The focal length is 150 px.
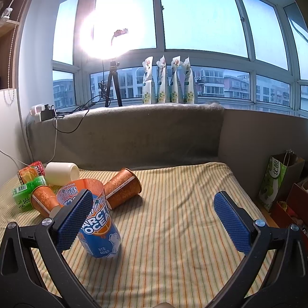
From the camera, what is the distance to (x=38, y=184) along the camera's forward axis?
286 mm

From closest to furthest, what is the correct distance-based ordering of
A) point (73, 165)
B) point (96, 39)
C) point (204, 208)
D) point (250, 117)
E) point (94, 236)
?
point (94, 236), point (204, 208), point (73, 165), point (250, 117), point (96, 39)

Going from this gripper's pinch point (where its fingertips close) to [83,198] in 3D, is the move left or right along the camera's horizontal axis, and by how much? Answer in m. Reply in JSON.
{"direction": "left", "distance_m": 0.049}

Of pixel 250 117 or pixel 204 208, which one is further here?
pixel 250 117

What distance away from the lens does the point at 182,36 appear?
3.104 ft

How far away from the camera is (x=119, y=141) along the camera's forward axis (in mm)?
488

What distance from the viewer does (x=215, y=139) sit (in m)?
0.480

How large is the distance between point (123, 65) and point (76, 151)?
0.920 meters

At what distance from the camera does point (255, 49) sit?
0.882 meters

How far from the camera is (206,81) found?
111.7 cm

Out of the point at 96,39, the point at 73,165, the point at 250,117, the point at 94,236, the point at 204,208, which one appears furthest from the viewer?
the point at 96,39

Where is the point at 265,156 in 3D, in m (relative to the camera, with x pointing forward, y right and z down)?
(0.497, 0.481, 0.016)

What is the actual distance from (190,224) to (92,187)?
0.620ft

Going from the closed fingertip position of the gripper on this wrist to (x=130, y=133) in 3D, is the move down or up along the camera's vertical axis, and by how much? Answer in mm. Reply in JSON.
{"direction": "up", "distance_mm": 101}

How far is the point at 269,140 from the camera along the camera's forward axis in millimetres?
469

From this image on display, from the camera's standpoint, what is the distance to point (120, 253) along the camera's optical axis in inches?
7.60

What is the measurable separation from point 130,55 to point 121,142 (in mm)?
947

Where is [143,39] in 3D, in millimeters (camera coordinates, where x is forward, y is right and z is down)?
(961, -85, -969)

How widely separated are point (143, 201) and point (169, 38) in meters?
1.277

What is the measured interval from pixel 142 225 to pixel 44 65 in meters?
0.958

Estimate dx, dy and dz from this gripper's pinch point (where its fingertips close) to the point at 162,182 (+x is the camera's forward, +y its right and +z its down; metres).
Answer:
(0.258, 0.023, 0.043)

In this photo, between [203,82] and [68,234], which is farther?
[203,82]

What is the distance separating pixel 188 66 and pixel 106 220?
0.632 metres

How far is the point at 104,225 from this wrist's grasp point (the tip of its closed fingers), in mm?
91

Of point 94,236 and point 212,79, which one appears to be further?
point 212,79

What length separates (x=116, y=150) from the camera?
0.498 meters

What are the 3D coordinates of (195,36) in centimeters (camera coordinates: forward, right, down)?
(93.6, 36.9, -102.9)
